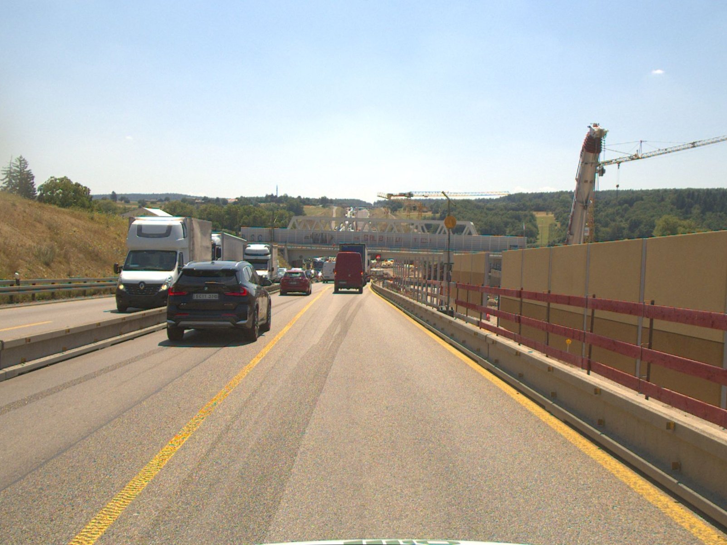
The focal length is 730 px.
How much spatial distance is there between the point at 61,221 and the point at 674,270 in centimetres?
5114

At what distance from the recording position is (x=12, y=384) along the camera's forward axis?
941 centimetres

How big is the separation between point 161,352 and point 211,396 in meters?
4.93

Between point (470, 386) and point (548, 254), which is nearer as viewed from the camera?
point (470, 386)

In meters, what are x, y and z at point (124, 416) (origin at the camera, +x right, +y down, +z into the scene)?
(-2.45, 1.41, 7.52)

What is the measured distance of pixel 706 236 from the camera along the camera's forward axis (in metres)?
18.0

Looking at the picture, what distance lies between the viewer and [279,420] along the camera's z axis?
748cm

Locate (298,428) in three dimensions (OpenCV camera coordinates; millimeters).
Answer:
(-617, 1422, 7015)

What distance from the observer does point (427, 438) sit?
657 centimetres

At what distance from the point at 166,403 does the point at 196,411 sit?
0.61m

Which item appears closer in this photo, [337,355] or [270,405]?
[270,405]

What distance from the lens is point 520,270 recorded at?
3714 cm

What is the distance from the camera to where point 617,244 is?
23.9m

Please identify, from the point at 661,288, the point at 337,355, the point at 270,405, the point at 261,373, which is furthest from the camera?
the point at 661,288

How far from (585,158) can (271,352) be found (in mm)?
35218

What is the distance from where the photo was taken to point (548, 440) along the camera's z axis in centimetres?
675

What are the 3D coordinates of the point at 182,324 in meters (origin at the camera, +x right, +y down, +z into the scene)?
(-3.43, 0.93, 13.93)

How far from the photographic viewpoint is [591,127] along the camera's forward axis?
43.8m

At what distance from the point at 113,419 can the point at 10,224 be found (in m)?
44.9

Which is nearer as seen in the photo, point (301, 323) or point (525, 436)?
point (525, 436)

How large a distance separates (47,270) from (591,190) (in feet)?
108

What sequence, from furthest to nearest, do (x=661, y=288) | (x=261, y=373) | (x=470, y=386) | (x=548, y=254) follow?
(x=548, y=254) → (x=661, y=288) → (x=261, y=373) → (x=470, y=386)

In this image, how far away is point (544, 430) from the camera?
7115 mm
